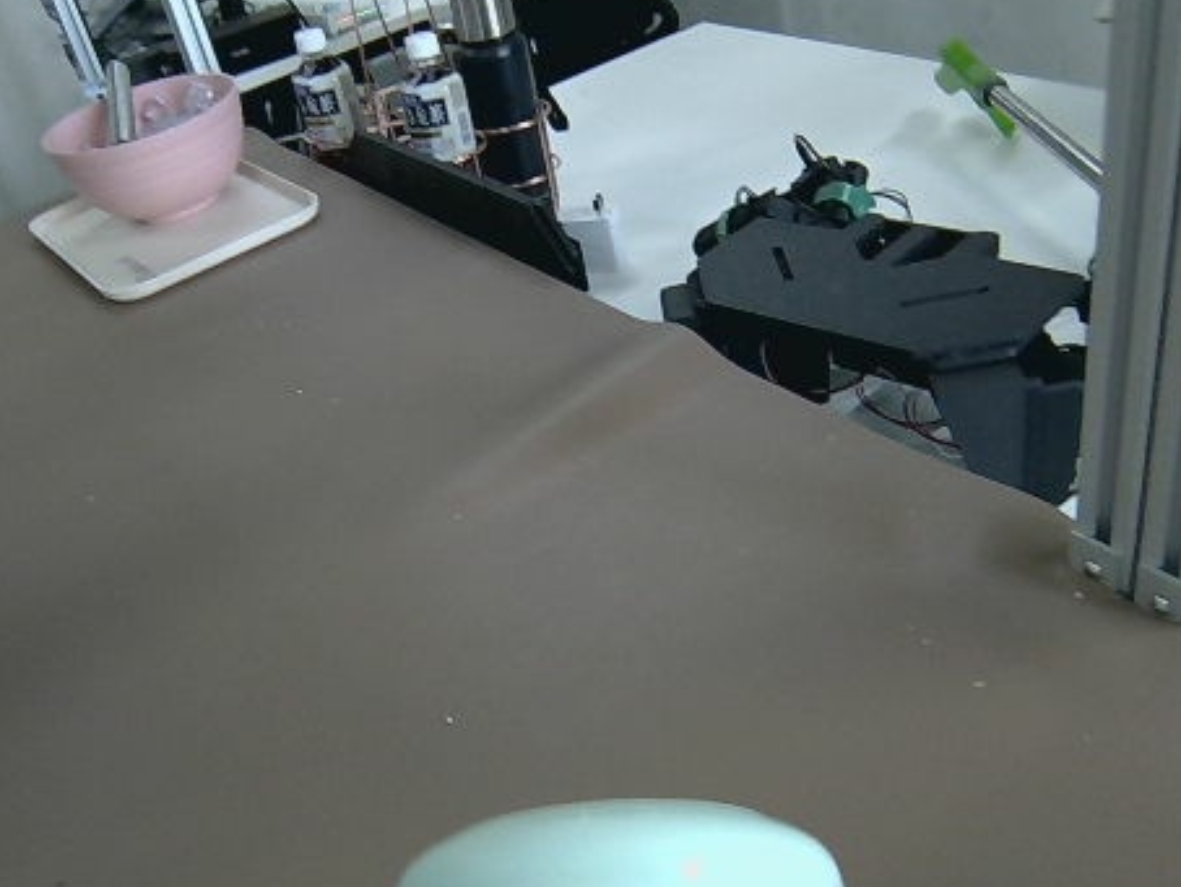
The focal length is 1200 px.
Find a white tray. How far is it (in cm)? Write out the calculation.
Position in the image: (128, 258)
Edges: (62, 259), (316, 203)
Span in the image = √((316 - 62)² + (259 - 203)²) = 260 px
Actual span ≈ 25.7 cm
Depth = focal length · actual span / span in the image = 1200 · 25.7 / 260 = 118.6 cm
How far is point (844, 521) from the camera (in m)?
0.627
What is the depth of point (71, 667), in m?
0.670
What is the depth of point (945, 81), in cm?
118.4
